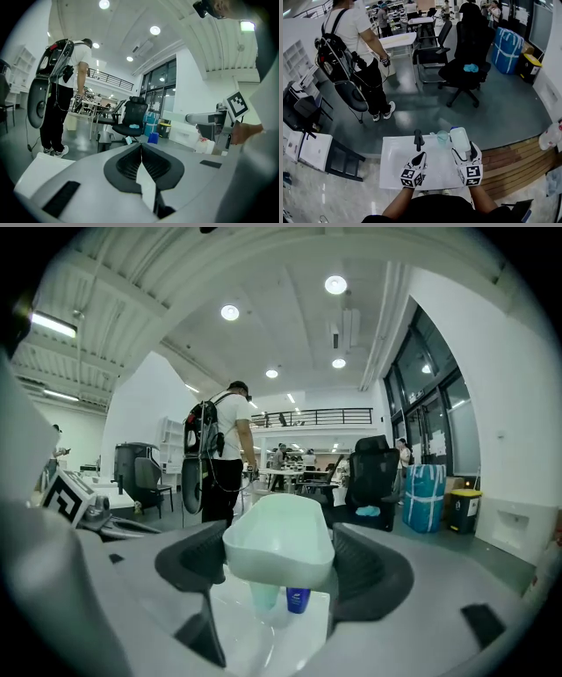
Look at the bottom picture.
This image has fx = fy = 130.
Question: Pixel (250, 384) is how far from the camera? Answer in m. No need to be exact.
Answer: 5.99m

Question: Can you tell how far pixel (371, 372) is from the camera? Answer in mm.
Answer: 3846mm

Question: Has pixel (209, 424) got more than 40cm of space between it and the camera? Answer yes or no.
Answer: yes

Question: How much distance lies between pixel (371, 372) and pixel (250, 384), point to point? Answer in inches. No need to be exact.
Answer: 209in

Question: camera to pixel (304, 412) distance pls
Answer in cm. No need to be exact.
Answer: 563cm

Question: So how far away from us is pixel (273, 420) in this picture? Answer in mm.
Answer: 6298mm

